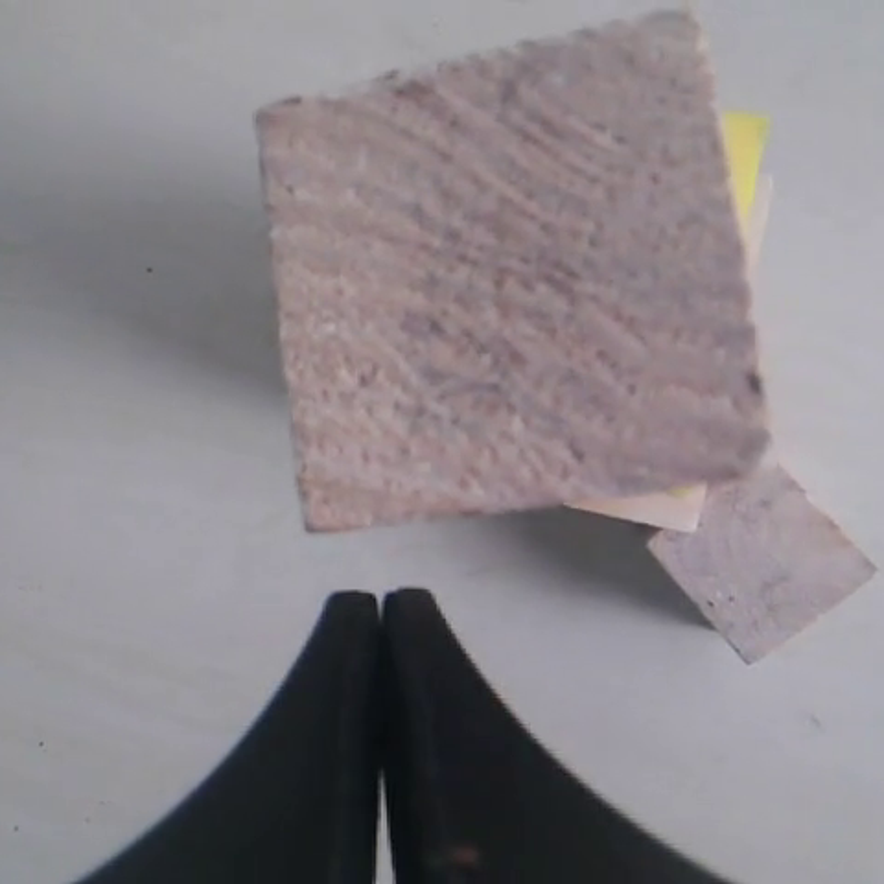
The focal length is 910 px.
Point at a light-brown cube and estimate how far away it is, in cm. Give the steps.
Position in the image: (511, 279)
Edges: (278, 305), (740, 239)
Span in pixels = √((740 − 278)² + (305 − 239)²) = 467 px
Physical span ≈ 5.2 cm
Depth = focal length × physical span ÷ span in pixels = 910 × 5.2 ÷ 467 = 10.1 cm
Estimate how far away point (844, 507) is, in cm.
26.1
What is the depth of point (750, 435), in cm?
9.9
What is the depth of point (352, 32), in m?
0.30
